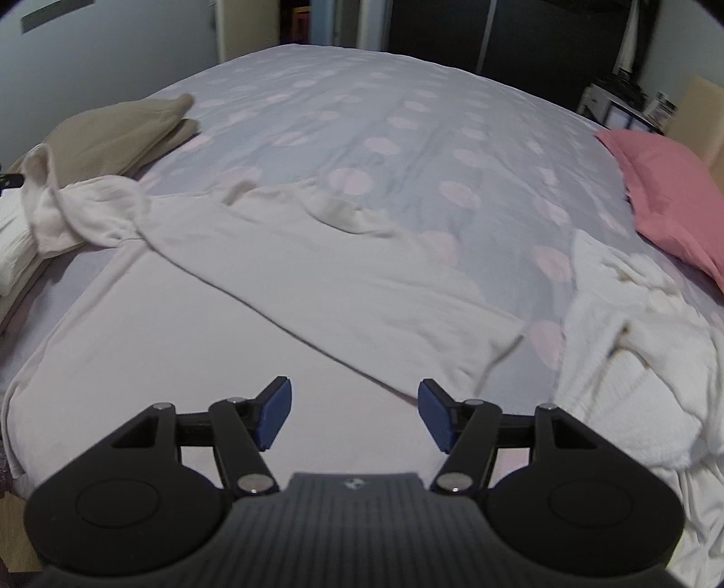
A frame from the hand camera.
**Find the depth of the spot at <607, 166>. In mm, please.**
734 mm

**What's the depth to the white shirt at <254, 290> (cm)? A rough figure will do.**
34 cm

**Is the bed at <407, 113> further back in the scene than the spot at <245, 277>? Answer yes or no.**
Yes

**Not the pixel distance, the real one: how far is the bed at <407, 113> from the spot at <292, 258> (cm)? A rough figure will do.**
55 cm

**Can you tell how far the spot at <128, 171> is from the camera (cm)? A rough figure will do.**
44 cm

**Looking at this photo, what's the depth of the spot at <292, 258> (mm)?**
375 mm

